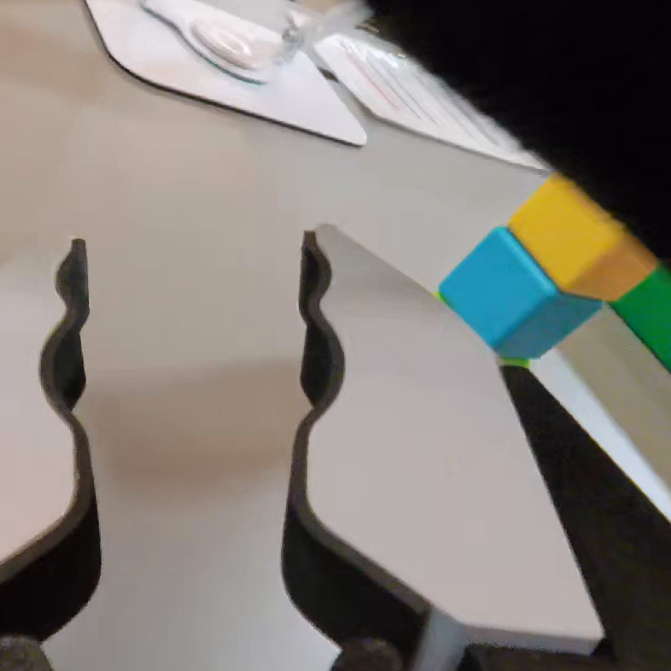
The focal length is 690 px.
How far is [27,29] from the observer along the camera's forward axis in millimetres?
361

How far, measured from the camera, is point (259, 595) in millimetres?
215

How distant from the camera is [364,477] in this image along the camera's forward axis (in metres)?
0.080

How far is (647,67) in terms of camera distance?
0.063 metres

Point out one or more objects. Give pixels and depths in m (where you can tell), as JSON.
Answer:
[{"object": "blue cube", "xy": [504, 289], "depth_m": 0.308}, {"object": "yellow cube", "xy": [566, 234], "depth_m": 0.295}, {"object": "clear stand", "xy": [216, 49]}]

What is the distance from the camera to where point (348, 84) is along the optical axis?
631 millimetres

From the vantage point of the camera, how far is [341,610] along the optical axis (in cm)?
7.5

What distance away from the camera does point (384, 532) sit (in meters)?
0.075

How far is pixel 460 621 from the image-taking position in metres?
0.068
